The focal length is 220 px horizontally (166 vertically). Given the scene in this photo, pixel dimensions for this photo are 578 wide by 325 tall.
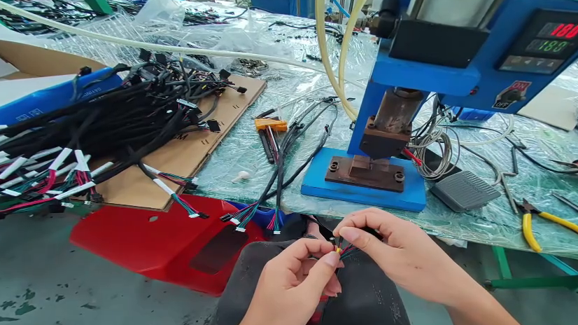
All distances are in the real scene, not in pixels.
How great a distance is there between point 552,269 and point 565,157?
112.5 cm

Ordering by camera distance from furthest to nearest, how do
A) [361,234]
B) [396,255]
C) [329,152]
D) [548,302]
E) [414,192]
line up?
[548,302] > [329,152] > [414,192] > [361,234] > [396,255]

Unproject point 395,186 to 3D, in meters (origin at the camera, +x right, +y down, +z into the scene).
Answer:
(0.170, 0.049, 0.322)

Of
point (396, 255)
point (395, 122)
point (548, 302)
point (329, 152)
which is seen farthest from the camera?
point (548, 302)

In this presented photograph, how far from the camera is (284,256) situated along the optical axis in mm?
195

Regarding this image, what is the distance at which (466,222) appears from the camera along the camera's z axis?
29.2 centimetres

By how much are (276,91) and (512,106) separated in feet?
1.789

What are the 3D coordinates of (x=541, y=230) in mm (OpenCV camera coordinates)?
(410, 140, 269)

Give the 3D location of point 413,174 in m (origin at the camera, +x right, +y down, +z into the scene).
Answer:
(0.213, 0.024, 0.345)

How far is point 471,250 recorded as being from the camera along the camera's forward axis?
3.016 feet

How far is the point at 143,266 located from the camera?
1.861ft

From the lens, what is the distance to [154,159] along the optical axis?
1.392 feet

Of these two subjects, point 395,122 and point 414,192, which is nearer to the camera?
point 395,122

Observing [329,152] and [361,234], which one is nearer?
[361,234]

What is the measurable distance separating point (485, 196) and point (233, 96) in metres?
0.609

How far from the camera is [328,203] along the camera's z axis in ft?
1.092

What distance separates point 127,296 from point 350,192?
1200mm

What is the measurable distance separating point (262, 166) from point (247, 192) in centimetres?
7.7

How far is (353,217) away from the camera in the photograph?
8.19 inches

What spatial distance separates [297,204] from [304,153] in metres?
0.151

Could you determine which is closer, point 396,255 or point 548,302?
point 396,255

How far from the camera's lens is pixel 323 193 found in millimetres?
343

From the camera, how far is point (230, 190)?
0.373m
